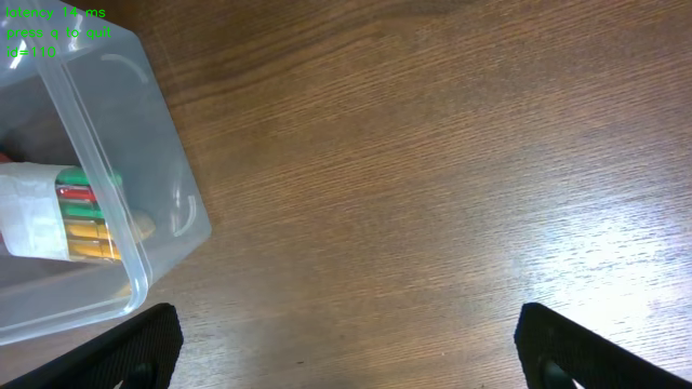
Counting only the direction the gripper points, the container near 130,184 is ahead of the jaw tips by 108 mm.
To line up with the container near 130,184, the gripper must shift left.
